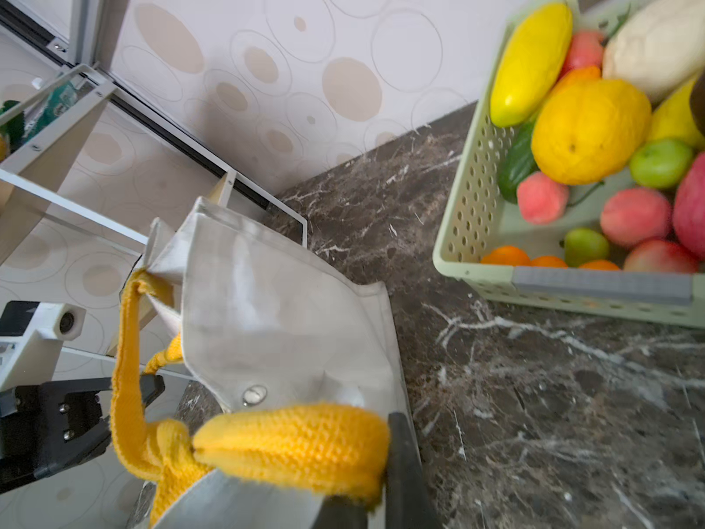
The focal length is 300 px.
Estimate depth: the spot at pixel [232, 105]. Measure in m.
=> 0.613
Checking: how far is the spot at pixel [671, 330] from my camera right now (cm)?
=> 17.6
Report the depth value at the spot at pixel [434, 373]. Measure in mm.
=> 279
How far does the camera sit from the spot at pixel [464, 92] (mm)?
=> 428
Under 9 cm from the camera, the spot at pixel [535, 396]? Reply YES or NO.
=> NO.
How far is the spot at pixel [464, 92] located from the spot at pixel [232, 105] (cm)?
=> 45.0
